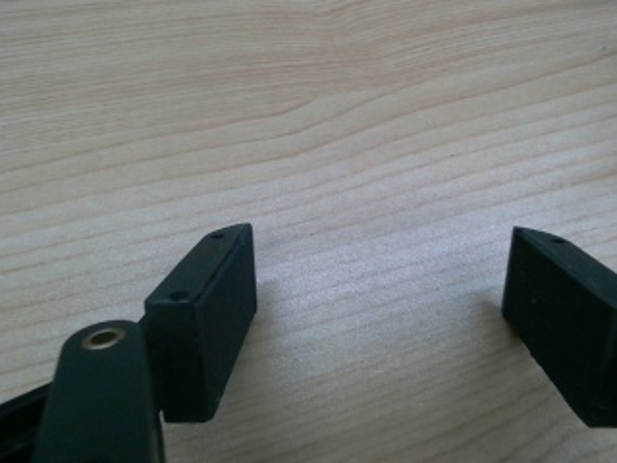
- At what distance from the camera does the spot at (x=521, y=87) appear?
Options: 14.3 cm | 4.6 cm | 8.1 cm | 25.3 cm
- 14.3 cm
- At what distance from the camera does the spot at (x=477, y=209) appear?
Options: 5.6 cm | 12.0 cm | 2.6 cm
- 12.0 cm
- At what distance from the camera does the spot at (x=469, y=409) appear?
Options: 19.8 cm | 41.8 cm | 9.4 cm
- 9.4 cm
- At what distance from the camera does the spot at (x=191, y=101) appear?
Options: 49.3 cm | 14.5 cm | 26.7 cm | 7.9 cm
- 14.5 cm
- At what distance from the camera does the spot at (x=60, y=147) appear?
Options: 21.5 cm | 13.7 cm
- 13.7 cm
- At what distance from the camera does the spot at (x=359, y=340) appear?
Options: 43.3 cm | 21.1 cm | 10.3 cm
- 10.3 cm
